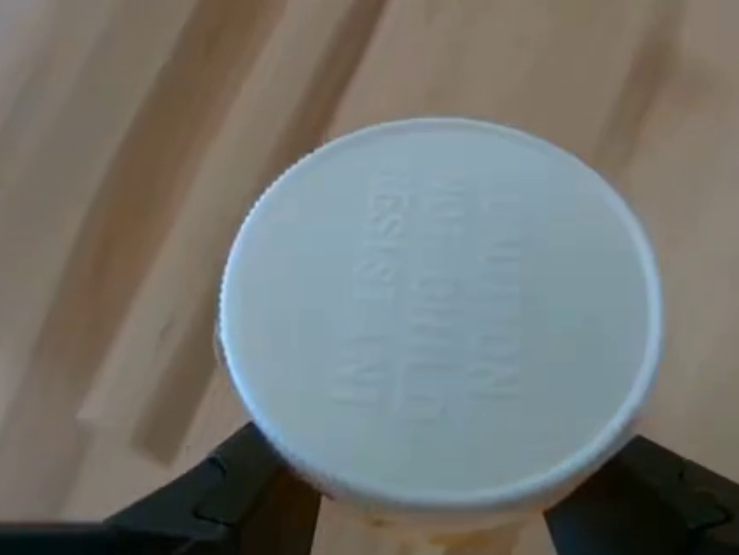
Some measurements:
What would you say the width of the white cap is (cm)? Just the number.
4.9
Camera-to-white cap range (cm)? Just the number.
6.3
